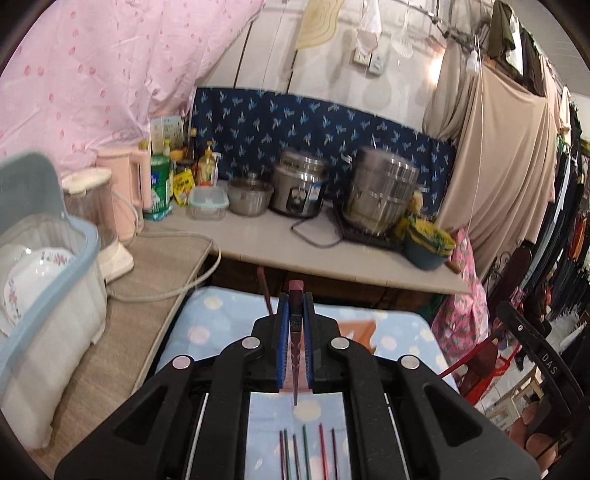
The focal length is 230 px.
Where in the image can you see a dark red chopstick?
(295, 369)

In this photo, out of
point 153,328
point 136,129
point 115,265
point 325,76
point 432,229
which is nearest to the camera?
point 153,328

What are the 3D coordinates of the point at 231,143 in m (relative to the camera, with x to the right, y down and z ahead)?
(-0.334, -0.501, 1.076)

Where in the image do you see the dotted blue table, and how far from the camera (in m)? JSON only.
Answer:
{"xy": [221, 332], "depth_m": 0.443}

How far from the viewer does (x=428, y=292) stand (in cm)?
89.3

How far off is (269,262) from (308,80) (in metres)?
0.971

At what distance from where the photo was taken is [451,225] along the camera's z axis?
108.4 centimetres

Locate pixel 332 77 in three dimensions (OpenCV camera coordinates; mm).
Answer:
(195, -859, 974)

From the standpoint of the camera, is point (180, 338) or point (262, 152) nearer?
point (180, 338)

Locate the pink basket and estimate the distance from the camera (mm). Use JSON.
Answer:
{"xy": [359, 329], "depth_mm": 381}

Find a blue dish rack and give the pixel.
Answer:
(44, 295)

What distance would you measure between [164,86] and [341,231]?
0.987 meters

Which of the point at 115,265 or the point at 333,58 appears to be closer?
the point at 115,265

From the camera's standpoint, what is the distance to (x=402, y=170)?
736 mm

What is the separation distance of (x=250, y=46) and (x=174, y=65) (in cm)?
48.3

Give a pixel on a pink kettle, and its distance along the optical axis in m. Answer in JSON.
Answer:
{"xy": [125, 192], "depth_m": 0.460}

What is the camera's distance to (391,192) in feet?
2.564

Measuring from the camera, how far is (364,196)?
82.4 centimetres

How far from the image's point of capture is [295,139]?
3.434ft

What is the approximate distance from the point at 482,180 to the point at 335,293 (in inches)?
41.68

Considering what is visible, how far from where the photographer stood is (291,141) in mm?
1054

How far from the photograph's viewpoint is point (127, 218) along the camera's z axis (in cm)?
49.7
